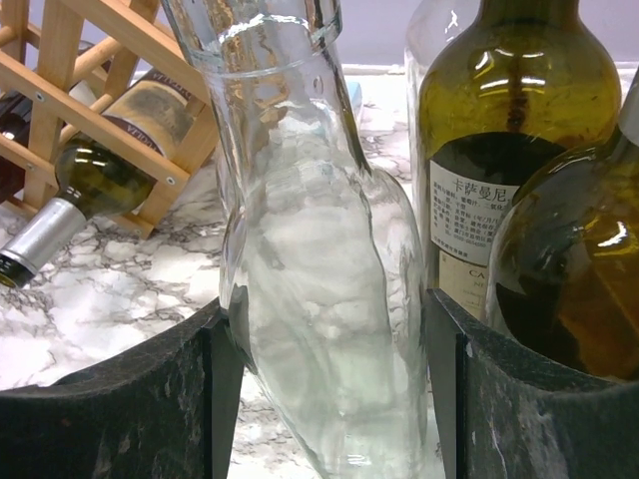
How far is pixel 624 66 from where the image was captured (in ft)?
1.599

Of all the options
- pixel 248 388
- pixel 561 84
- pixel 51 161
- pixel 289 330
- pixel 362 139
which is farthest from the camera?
pixel 362 139

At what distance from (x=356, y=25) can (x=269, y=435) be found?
1.703 ft

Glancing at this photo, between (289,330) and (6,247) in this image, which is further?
(6,247)

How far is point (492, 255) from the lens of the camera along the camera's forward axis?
0.406 ft

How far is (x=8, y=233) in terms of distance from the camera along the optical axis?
491 mm

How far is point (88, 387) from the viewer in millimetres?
70

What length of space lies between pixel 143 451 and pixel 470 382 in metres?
0.062

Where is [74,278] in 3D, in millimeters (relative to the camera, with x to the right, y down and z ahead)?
(-227, 37, 421)

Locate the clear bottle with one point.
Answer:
(319, 300)

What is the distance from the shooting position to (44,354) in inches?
14.40

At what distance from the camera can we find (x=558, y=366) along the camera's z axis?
76mm

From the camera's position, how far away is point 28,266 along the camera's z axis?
319 mm

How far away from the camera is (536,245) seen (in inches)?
4.10

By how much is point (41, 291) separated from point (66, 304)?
0.039m

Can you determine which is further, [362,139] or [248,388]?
[362,139]

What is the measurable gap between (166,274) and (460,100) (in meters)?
0.322

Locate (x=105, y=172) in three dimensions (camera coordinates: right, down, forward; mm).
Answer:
(-171, -54, 362)
